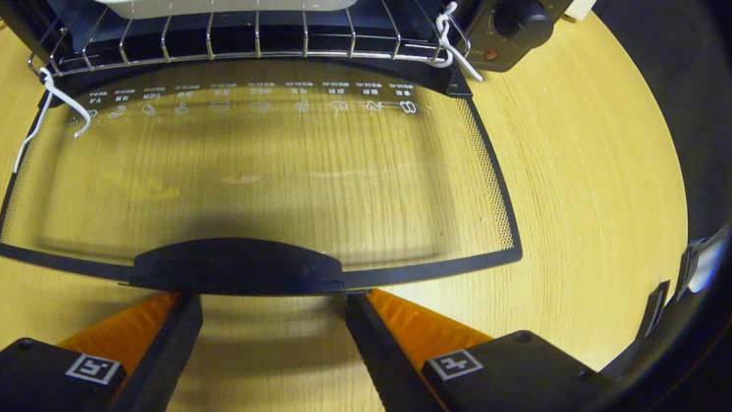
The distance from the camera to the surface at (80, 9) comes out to 10 cm.
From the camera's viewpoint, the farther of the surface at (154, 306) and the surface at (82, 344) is the surface at (154, 306).
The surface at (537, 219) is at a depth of 22 cm.
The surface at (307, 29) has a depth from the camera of 14 cm.
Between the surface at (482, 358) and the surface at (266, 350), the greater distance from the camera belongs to the surface at (266, 350).
